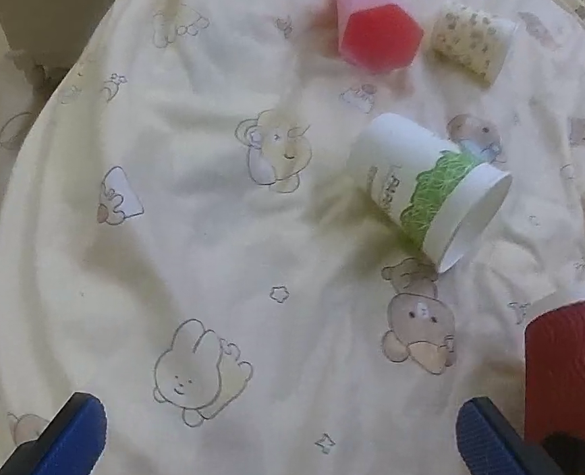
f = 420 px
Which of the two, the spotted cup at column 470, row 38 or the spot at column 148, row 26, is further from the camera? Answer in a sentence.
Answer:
In terms of distance to the camera, between the spotted cup at column 470, row 38 and the spot at column 148, row 26 the larger belongs to the spotted cup at column 470, row 38.
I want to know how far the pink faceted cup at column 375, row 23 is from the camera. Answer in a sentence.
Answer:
Seen from the camera, the pink faceted cup at column 375, row 23 lies at a depth of 28.1 centimetres.
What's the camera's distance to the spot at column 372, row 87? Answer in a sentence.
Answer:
The spot at column 372, row 87 has a depth from the camera of 30.9 centimetres.
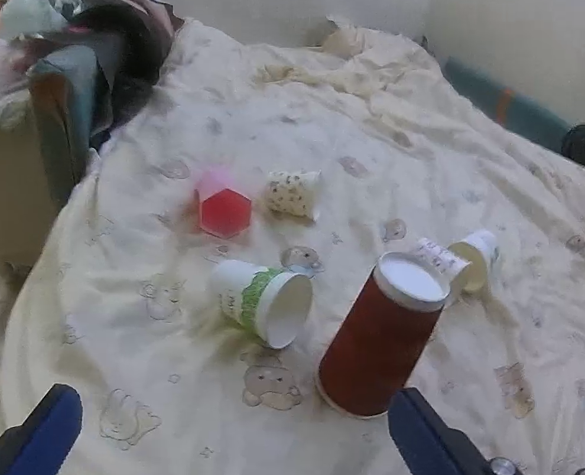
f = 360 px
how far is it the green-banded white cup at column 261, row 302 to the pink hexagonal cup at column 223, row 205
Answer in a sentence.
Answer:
Taking depth into account, the green-banded white cup at column 261, row 302 and the pink hexagonal cup at column 223, row 205 are 16.8 centimetres apart.
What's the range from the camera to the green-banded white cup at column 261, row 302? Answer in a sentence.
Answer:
From the lens, the green-banded white cup at column 261, row 302 is about 29.6 centimetres away.
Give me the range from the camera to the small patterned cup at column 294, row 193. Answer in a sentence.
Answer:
The depth of the small patterned cup at column 294, row 193 is 47.6 centimetres.
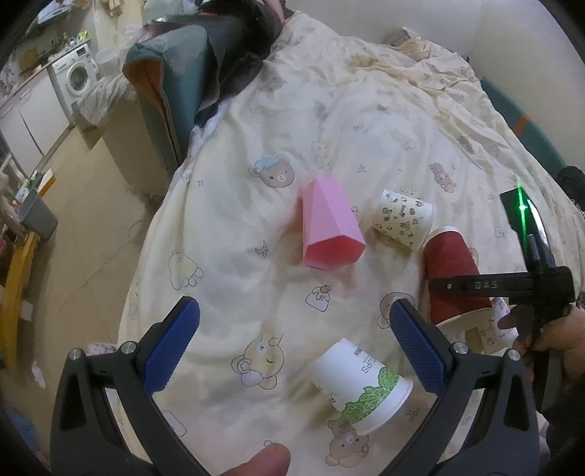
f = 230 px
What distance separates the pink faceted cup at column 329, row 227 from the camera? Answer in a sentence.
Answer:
Seen from the camera, the pink faceted cup at column 329, row 227 lies at a depth of 21.4 centimetres.
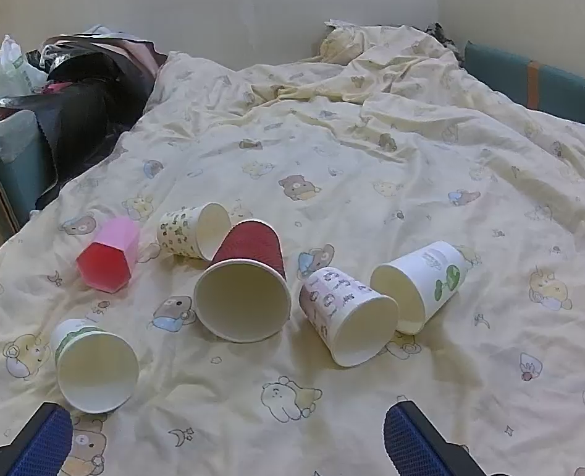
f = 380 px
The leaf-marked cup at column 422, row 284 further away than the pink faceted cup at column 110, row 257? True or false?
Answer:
false
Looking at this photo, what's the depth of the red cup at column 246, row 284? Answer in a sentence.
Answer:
The distance from the camera to the red cup at column 246, row 284 is 32.2 centimetres.
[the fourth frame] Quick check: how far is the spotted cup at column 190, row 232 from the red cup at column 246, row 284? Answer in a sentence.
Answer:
As the crow flies, the spotted cup at column 190, row 232 to the red cup at column 246, row 284 is 12.7 centimetres.
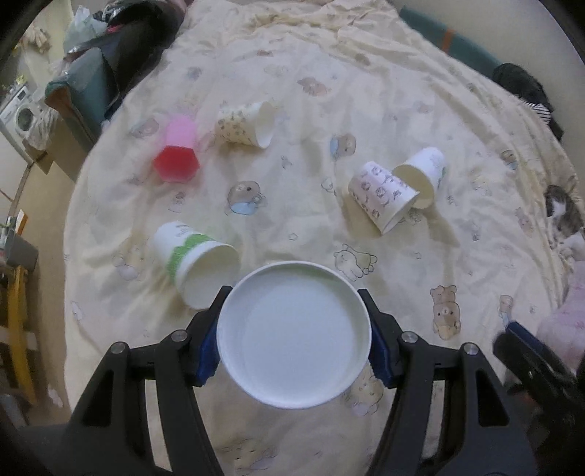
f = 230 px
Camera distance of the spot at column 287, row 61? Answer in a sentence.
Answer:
In camera coordinates, the spot at column 287, row 61 has a depth of 43.3 centimetres.
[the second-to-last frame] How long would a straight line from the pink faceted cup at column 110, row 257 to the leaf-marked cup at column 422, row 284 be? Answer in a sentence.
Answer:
The distance from the pink faceted cup at column 110, row 257 to the leaf-marked cup at column 422, row 284 is 32.4 centimetres.
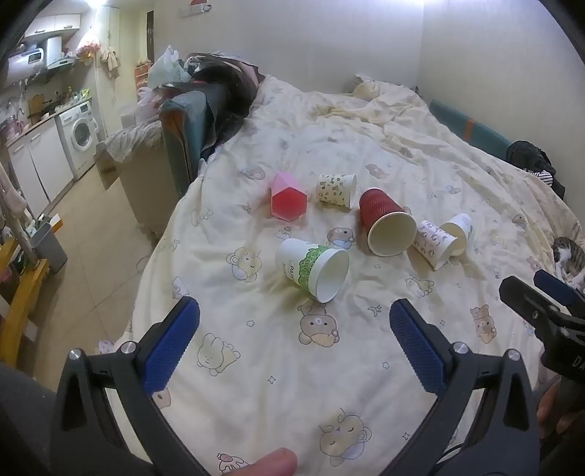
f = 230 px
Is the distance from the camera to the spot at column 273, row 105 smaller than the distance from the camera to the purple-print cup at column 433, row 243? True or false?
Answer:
false
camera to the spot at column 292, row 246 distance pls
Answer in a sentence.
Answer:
The depth of the spot at column 292, row 246 is 29.6 centimetres.
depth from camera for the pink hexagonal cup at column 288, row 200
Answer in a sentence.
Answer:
Relative to the camera, the pink hexagonal cup at column 288, row 200 sits at a depth of 38.5 centimetres.
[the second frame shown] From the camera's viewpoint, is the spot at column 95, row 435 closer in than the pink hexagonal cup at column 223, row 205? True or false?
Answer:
true
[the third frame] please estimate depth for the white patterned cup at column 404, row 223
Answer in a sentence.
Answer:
The camera sees the white patterned cup at column 404, row 223 at a depth of 24.6 centimetres.
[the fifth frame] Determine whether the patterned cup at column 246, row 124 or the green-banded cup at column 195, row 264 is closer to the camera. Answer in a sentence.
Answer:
Comparing the patterned cup at column 246, row 124 and the green-banded cup at column 195, row 264, the smaller distance from the camera belongs to the green-banded cup.
